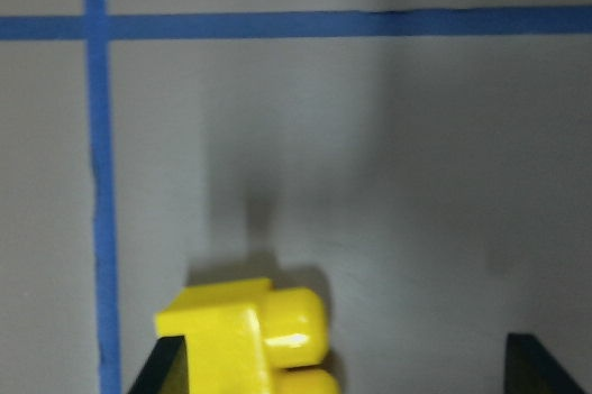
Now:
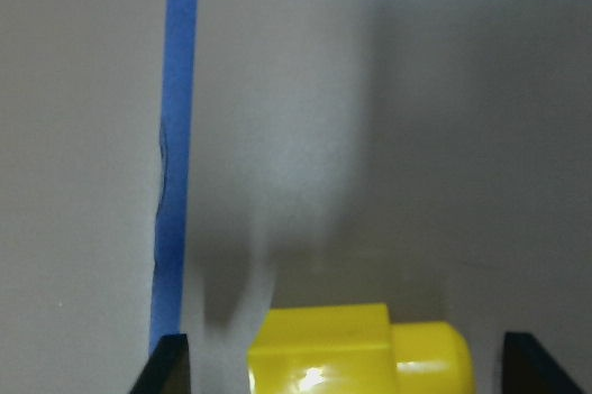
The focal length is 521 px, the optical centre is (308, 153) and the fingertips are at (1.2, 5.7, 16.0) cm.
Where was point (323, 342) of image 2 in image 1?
[211, 308]
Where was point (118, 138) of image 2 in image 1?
[58, 162]
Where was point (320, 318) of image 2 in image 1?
[216, 292]
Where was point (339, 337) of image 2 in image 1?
[224, 304]
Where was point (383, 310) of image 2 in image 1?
[266, 283]
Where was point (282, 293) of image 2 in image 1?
[192, 276]
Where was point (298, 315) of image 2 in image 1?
[200, 292]
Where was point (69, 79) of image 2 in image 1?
[13, 119]
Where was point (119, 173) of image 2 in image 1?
[62, 189]
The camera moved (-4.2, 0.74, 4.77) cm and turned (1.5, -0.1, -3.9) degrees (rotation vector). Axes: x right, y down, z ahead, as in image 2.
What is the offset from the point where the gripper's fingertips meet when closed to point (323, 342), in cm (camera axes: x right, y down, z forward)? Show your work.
In image 1: (211, 308)
Lens distortion: small
Corrected for the turn = (211, 308) rotated by (-1.5, 0.1, 3.9) degrees = (200, 316)
Parallax in x = 200 - 323 = -123 px
Pixels from centre = 200 - 308 = -108 px
Depth = (focal length * move right - pixels from centre * move ahead) / parallax = (521 * (-4.2) - (-108) * 4.77) / (-123) = (-2188.2 - (-515.16)) / (-123) = -1673.04 / (-123) = 13.6 cm
Right of the camera = (x - centre x) * depth / focal length = (323 - 308) * 13.6 / 521 = 0.4 cm
Down from the camera = (y - centre y) * depth / focal length = (342 - 153) * 13.6 / 521 = 4.9 cm
Offset = (right, down, depth) - fingertips = (0.4, 4.9, 13.6) - (1.2, 5.7, 16.0) = (-0.8, -0.8, -2.4) cm
If I closed now, would that point be between the fingertips? maybe
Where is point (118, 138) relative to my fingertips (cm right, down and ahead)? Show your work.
In image 1: (58, 162)
Lens distortion: small
Corrected for the turn = (58, 162) rotated by (-1.5, 0.1, 3.9) degrees = (59, 159)
Parallax in x = 59 - 118 = -59 px
Pixels from centre = 59 - 308 = -249 px
Depth = (focal length * move right - pixels from centre * move ahead) / parallax = (521 * (-4.2) - (-249) * 4.77) / (-59) = (-2188.2 - (-1187.73)) / (-59) = -1000.47 / (-59) = 17.0 cm
Right of the camera = (x - centre x) * depth / focal length = (118 - 308) * 17.0 / 521 = -6.2 cm
Down from the camera = (y - centre y) * depth / focal length = (138 - 153) * 17.0 / 521 = -0.5 cm
Offset = (right, down, depth) - fingertips = (-6.2, -0.5, 17.0) - (1.2, 5.7, 16.0) = (-7.4, -6.2, 1.0) cm
If I closed now, would that point be between the fingertips? no
